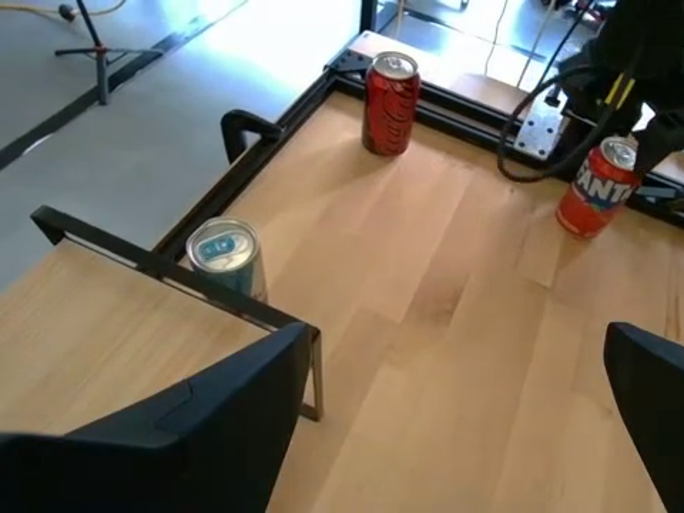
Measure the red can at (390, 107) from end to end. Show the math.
Actual size: about 12.7 cm
Edge pixels: (387, 155), (395, 51)
Size in the image = sqrt((395 - 387)^2 + (155 - 51)^2) = 104 px
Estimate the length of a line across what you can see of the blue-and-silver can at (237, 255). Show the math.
Actual size: about 5.8 cm
Edge pixels: (191, 235), (263, 266)
Size in the image = sqrt((263 - 191)^2 + (266 - 235)^2) = 78 px
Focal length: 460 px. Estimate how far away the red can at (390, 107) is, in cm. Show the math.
Distance from the camera = focal length * actual size / size in the image = 460 * 12.7 / 104 = 56.2 cm
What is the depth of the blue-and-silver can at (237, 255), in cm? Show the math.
Distance from the camera = focal length * actual size / size in the image = 460 * 5.8 / 78 = 34.2 cm
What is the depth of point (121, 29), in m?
2.06
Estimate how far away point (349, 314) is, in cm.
48.5
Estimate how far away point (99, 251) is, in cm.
31.9
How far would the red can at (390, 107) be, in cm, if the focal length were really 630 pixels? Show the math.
Distance from the camera = focal length * actual size / size in the image = 630 * 12.7 / 104 = 76.9 cm
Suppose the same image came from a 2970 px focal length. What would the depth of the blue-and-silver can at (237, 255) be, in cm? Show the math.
Distance from the camera = focal length * actual size / size in the image = 2970 * 5.8 / 78 = 220.8 cm
